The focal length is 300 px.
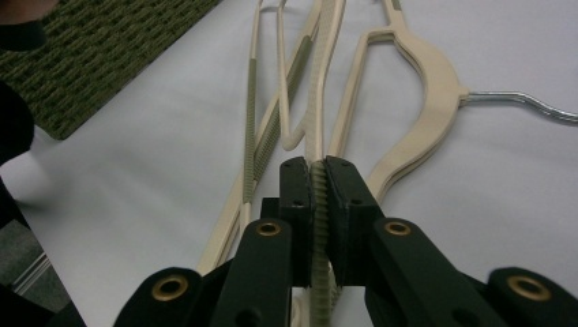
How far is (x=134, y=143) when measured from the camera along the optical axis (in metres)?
0.275

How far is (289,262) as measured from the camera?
2.43 inches

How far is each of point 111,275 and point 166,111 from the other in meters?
0.158

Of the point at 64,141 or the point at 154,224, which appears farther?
the point at 64,141

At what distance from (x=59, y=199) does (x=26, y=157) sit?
117 millimetres

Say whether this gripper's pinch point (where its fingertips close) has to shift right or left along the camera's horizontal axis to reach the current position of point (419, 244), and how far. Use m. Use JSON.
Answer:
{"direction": "right", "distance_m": 0.020}

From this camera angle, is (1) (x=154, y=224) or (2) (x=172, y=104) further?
(2) (x=172, y=104)

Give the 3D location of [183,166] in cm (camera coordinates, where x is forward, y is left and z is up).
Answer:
(23.5, 8.3, -0.3)

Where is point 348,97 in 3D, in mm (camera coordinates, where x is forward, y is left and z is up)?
(209, -42, 47)

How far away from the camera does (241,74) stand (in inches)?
11.20

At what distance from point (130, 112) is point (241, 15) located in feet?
0.577

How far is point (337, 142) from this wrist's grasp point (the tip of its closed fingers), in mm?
83

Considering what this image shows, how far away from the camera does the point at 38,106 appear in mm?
295

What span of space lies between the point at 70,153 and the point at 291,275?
33.2cm

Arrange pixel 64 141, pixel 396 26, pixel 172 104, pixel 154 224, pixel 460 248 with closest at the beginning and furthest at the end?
pixel 460 248 → pixel 154 224 → pixel 396 26 → pixel 172 104 → pixel 64 141

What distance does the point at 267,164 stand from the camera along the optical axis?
20.7cm

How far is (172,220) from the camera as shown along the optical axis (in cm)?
20.6

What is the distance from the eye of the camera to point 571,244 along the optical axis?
126 mm

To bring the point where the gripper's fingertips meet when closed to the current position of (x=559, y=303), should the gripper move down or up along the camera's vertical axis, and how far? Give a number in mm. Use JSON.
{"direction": "down", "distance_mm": 17}

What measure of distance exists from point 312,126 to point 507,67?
15.8cm

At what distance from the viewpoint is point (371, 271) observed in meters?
0.075

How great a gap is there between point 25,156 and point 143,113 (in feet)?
0.520

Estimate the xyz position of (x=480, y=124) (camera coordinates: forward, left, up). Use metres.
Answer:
(0.173, -0.113, 0.023)

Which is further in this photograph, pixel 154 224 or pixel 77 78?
pixel 77 78

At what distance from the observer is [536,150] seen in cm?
15.3

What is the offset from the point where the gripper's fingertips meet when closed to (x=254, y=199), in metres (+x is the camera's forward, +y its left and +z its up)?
(0.080, 0.031, -0.017)

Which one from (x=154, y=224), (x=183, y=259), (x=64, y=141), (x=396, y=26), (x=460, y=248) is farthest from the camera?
(x=64, y=141)
